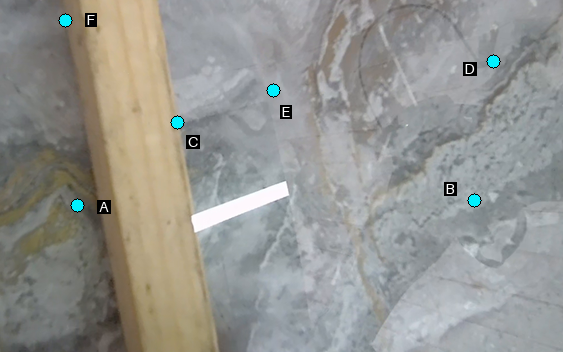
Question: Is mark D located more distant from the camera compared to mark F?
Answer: yep

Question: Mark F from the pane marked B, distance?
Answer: 13.7 cm

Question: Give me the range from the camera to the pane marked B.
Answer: 15.8 cm

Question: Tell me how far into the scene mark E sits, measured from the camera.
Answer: 11.5 cm

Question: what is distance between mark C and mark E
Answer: 3.4 cm

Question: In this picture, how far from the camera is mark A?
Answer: 8.9 cm

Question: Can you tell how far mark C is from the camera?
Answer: 9.0 cm

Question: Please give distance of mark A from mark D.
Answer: 14.4 cm

